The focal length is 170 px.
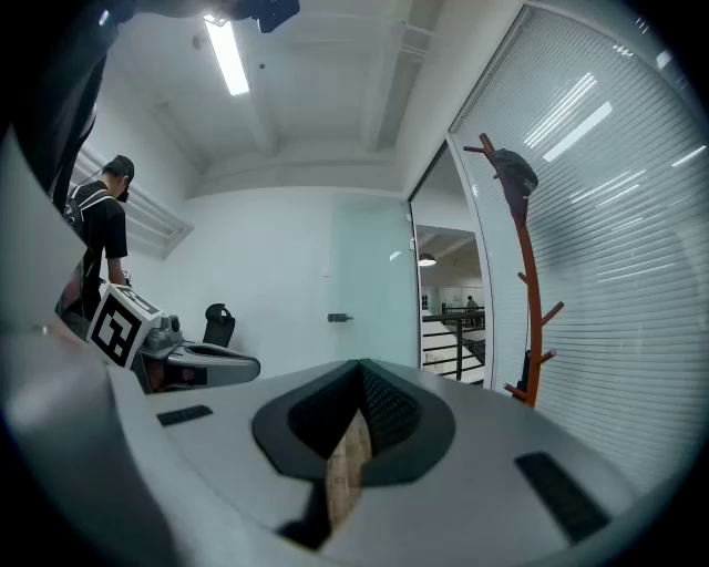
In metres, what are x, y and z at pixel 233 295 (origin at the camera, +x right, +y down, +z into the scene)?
(-1.222, 0.148, 1.411)

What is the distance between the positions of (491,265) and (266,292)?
1.713 m

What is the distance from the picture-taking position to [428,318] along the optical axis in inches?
72.22

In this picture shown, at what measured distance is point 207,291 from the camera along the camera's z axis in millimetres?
1379

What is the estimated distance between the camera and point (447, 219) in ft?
6.600

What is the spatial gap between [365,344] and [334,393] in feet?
4.901

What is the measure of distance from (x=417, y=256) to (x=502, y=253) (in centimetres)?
104.4

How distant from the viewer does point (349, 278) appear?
1.550 meters

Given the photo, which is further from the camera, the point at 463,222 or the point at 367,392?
the point at 463,222

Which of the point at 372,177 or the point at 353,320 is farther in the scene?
the point at 372,177

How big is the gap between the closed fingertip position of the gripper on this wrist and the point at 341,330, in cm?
142.4

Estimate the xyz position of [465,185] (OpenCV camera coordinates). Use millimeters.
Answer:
(653, -576, 838)

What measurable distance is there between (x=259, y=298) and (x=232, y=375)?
5.035ft

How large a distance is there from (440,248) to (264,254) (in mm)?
3765

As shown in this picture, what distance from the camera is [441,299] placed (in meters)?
3.717

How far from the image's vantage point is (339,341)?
1.446 m

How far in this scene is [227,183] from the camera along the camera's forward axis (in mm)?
1706

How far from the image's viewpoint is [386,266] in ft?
5.284

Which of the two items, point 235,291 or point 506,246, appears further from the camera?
point 235,291

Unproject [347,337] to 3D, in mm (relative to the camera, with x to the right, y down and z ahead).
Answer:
(-100, 516, 1459)

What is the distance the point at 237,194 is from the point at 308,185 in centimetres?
86.5

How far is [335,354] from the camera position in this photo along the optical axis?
1.421m

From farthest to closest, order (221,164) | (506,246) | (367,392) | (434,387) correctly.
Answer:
1. (221,164)
2. (506,246)
3. (367,392)
4. (434,387)

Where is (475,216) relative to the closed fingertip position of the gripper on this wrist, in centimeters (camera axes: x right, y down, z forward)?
(66.2, -40.8, 68.5)

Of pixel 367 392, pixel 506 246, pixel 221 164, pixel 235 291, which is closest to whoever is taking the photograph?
pixel 367 392

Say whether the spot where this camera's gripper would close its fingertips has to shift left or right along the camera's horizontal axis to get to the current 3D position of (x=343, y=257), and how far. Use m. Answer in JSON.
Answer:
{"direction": "left", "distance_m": 0.130}

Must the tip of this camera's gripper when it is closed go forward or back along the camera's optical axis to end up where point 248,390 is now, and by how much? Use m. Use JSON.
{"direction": "back", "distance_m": 0.051}
